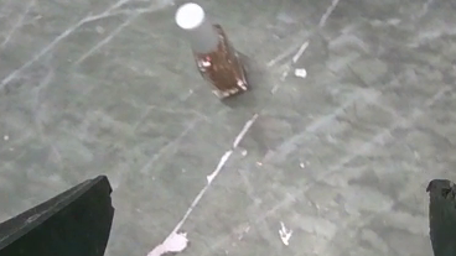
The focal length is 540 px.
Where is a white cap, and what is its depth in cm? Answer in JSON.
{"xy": [190, 17], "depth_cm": 28.2}
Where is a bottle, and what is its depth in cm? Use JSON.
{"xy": [219, 64], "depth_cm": 31.2}
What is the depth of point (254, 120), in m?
0.33
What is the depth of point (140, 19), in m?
0.38
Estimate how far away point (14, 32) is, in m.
0.41
